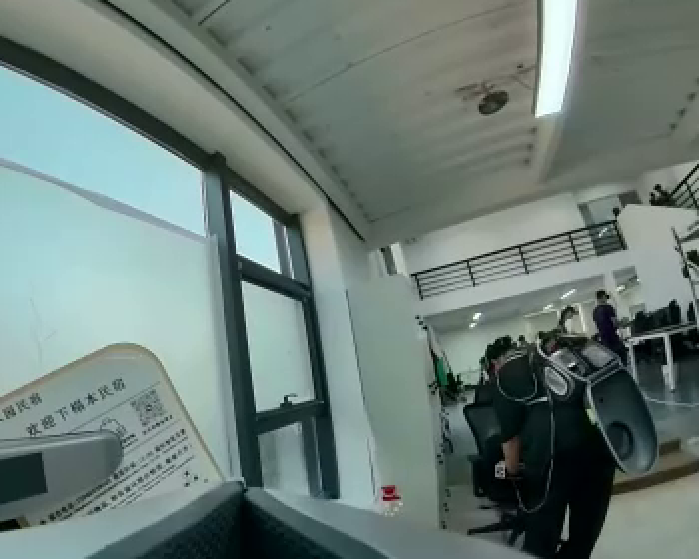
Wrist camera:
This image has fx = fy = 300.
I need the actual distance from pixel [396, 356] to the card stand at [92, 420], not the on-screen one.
Approximately 6.4 ft
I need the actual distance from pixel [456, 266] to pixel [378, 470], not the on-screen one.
Approximately 21.7 ft
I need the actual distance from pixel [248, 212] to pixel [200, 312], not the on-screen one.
Approximately 3.4 ft
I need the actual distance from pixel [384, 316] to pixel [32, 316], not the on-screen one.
Approximately 6.2 ft
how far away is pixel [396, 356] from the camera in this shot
Approximately 6.4 ft
